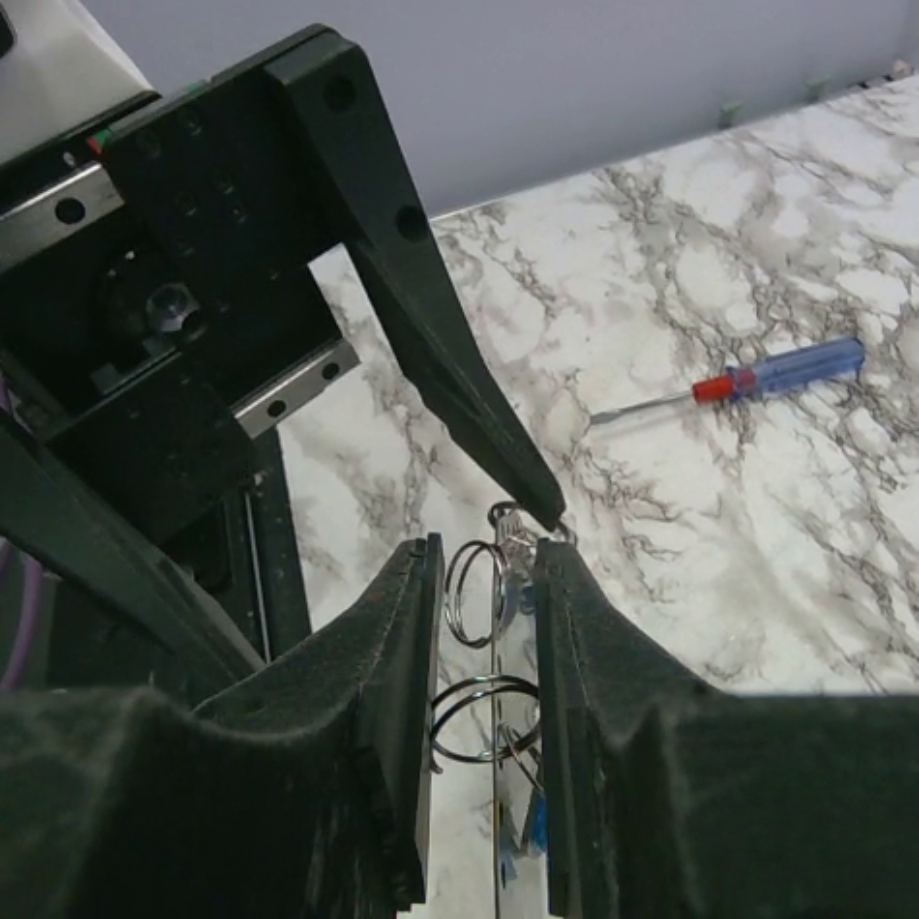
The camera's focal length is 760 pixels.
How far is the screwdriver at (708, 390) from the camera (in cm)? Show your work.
Actual span ≈ 19.0 cm
Opposite edges: (590, 420), (864, 351)
Span in the image = √((864 - 590)² + (420 - 351)²) = 283 px
Distance from the camera = focal length × actual span / span in the image = 760 × 19.0 / 283 = 51.0 cm
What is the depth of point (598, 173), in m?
0.719
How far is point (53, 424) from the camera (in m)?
0.183
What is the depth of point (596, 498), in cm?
47.8
